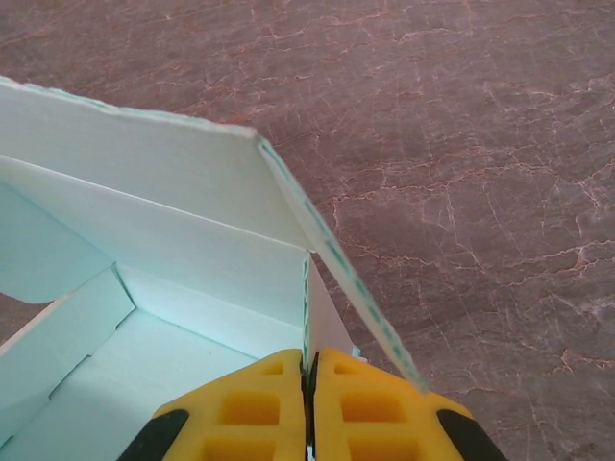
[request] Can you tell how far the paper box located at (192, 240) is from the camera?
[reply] The paper box located at (192, 240) appears at a camera distance of 13.2 centimeters.
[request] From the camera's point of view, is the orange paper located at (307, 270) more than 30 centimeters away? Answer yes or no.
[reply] I don't see an orange paper.
